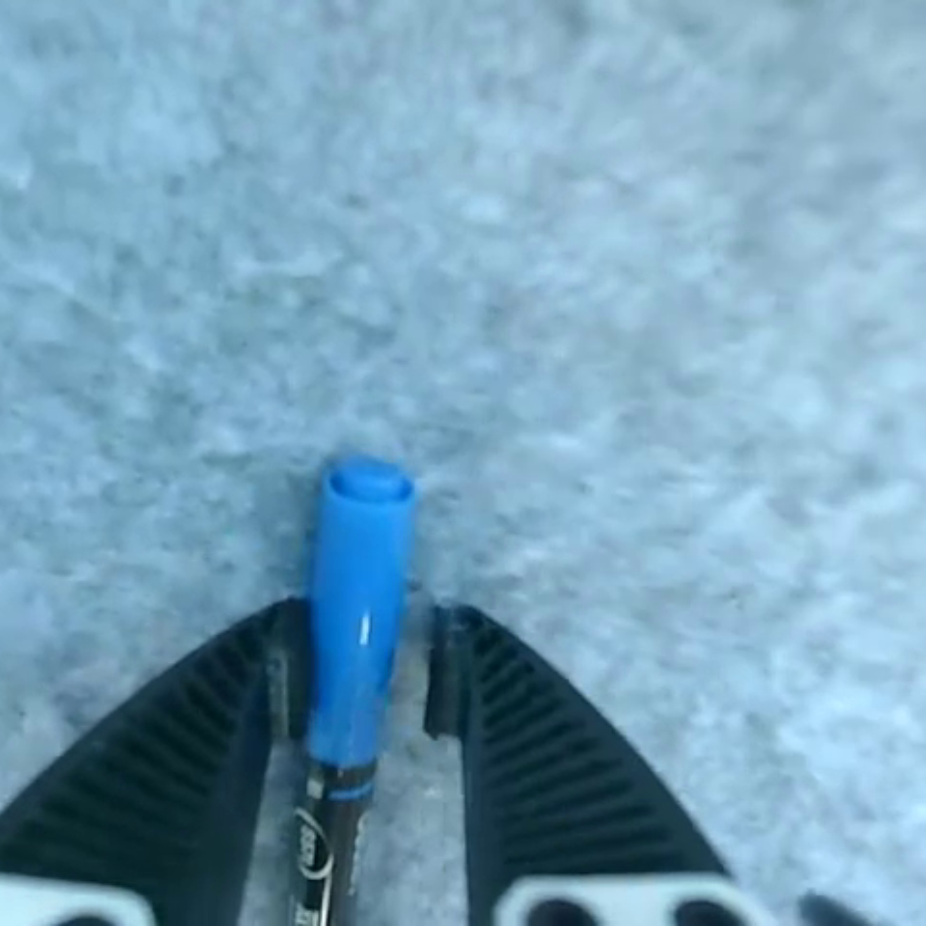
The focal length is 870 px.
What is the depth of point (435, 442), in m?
0.12
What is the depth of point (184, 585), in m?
0.12
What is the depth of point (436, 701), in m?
0.11
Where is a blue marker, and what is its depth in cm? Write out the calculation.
Pixel: (359, 570)
Endpoints: (312, 689), (387, 698)
Size in the image = √((387 - 312)² + (698 - 689)²) = 76 px
True size ≈ 1.0 cm
Distance = focal length · true size / size in the image = 870 · 1.0 / 76 = 11.4 cm
